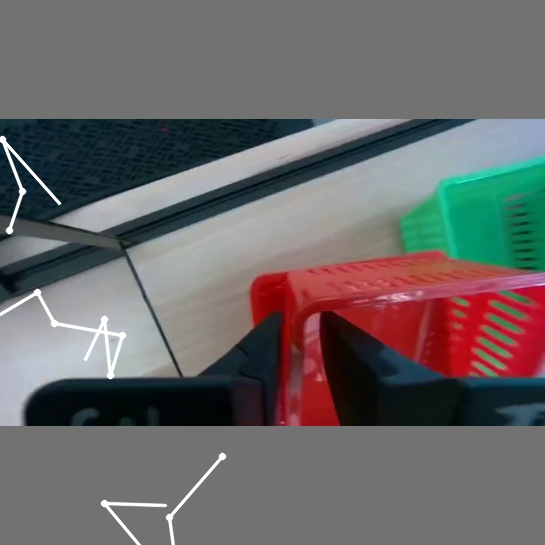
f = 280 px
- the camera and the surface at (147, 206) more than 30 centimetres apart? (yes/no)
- no
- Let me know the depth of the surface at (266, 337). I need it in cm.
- around 7.9 centimetres
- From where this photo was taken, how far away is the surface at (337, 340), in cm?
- around 8.1 centimetres
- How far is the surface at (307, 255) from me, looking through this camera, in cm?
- around 20.0 centimetres
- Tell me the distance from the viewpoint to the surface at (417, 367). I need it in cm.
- around 6.3 centimetres
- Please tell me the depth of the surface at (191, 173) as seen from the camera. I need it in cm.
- around 22.0 centimetres
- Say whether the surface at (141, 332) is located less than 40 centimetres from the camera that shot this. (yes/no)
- yes
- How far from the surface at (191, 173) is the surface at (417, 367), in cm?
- around 21.3 centimetres
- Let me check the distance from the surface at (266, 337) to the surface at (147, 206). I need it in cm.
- around 18.0 centimetres
